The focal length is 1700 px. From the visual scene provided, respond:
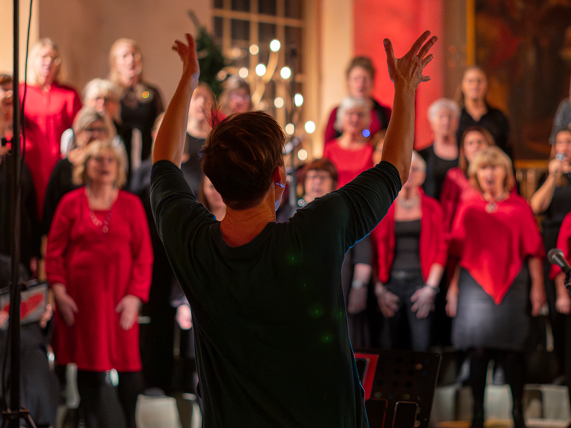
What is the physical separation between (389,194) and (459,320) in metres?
6.98

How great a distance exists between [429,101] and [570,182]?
25.1 ft

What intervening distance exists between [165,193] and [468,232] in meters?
7.05

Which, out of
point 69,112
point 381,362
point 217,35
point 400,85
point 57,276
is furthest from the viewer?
point 217,35

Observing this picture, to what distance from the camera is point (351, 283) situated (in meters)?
10.5

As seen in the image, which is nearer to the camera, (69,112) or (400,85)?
(400,85)

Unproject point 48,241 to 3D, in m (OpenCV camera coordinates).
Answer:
(-1.34, 0.16, 9.63)

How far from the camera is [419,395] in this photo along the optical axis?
20.9 feet

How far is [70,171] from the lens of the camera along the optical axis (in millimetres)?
10248

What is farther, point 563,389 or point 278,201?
point 563,389

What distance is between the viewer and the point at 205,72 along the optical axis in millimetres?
13421

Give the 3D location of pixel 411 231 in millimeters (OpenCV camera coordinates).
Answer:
(774, 109, 10509)

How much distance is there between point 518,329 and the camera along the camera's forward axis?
10131 mm

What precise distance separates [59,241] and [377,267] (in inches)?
84.9

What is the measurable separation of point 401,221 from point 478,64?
27.6 ft

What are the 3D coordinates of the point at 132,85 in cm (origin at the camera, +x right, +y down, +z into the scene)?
(-104, -88, 1159)

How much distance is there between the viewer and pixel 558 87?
18.1m

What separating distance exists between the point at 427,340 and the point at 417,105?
29.0ft

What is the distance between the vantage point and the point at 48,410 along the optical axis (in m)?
8.54

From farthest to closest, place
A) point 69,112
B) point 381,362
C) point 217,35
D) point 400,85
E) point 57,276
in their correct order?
point 217,35 → point 69,112 → point 57,276 → point 381,362 → point 400,85

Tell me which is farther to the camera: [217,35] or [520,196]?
[217,35]

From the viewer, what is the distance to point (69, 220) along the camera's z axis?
9602mm

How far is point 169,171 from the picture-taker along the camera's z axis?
3.65 metres
